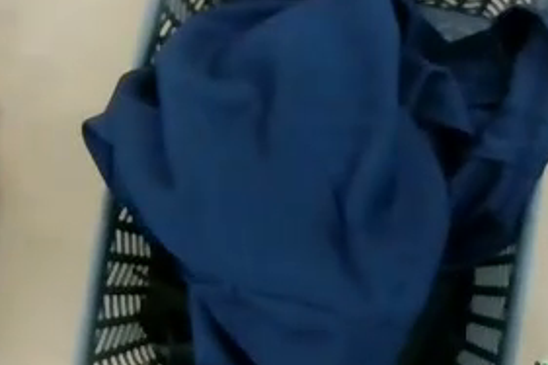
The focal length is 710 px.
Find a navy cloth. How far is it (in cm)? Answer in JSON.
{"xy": [320, 153], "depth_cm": 30.1}
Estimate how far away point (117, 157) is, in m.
0.286
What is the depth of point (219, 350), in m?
0.278
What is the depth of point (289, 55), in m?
0.330
